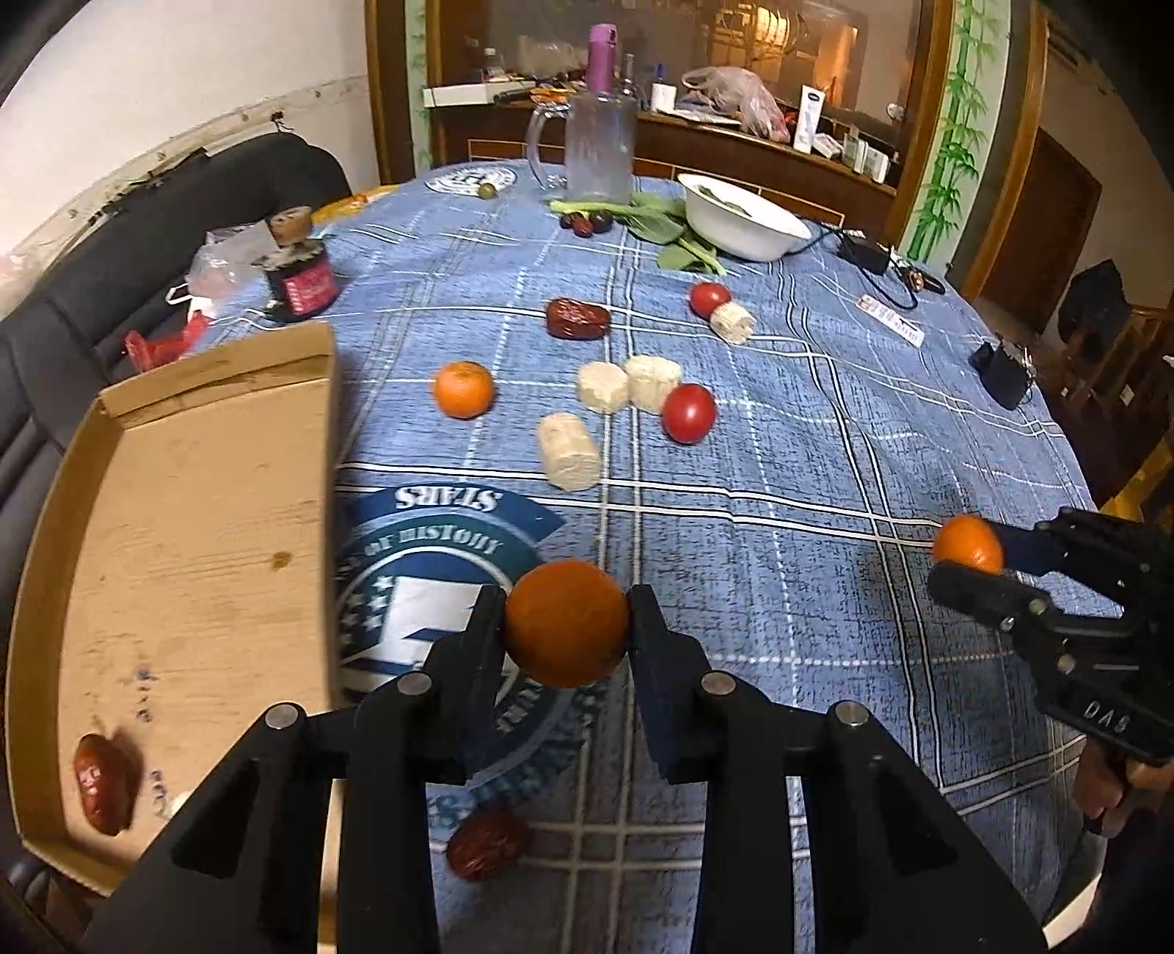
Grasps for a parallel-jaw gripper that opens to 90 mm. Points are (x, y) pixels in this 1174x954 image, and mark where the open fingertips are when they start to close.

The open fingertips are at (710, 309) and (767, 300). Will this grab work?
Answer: No

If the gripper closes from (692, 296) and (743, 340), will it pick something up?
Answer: Yes

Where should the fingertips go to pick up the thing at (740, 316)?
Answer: [[677, 299], [751, 342]]

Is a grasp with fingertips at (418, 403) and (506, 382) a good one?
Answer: Yes

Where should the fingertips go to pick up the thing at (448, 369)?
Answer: [[421, 395], [511, 401]]

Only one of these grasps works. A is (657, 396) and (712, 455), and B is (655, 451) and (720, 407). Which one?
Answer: B

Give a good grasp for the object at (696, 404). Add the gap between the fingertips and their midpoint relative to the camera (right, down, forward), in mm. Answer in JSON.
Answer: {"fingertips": [[644, 445], [723, 407]], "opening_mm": 60, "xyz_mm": [66, -30, 236]}

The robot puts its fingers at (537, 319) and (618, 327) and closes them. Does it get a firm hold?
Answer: Yes

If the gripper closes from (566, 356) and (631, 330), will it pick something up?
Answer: No

